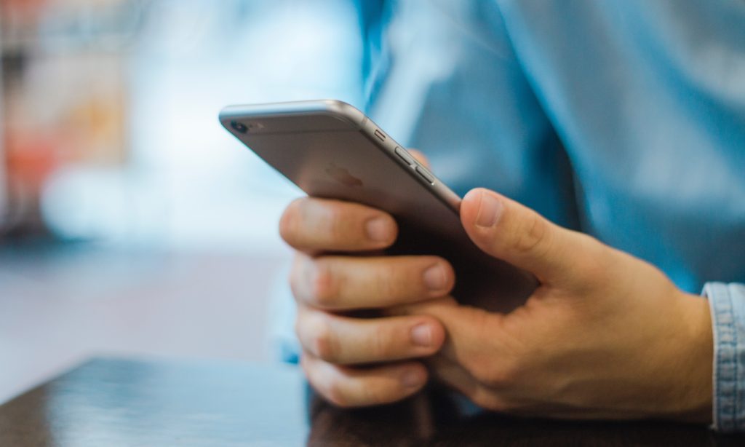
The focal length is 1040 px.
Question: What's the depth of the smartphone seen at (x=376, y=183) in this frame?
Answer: That's 36.3 cm.

